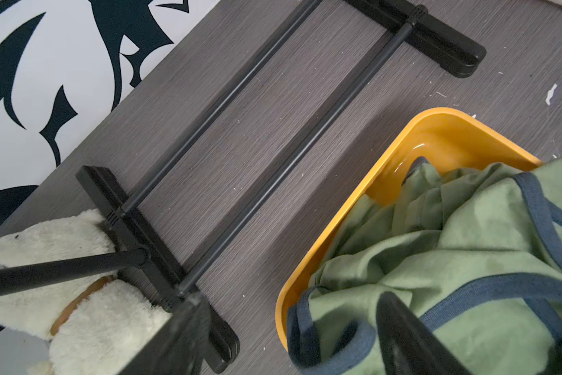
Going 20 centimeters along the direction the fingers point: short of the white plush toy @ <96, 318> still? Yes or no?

No.

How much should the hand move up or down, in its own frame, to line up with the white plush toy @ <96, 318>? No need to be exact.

It's 0.23 meters down in the gripper's frame.

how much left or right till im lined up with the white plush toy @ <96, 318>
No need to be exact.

It comes to 0.25 meters to the left.

